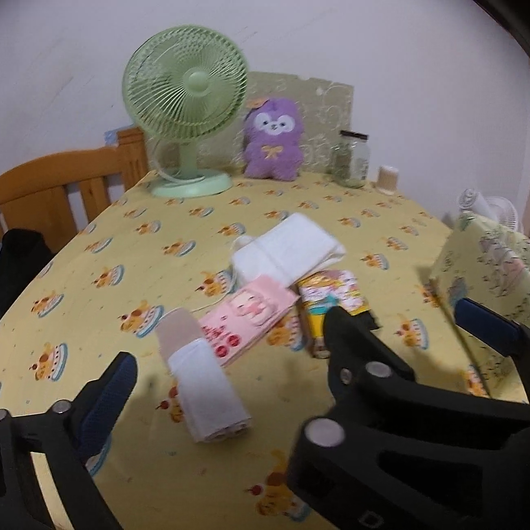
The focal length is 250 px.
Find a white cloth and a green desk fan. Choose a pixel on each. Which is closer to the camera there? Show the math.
White cloth: at (297, 249), depth ≈ 20.4 cm
Green desk fan: at (184, 83), depth ≈ 27.7 cm
Depths: 20.4 < 27.7
Answer: white cloth
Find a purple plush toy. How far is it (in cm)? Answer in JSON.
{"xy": [274, 126], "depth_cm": 48.0}
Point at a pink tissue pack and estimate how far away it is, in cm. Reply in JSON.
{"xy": [243, 319], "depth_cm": 17.6}
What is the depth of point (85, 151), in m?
0.559
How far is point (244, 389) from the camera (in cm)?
14.8
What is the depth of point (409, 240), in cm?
31.4
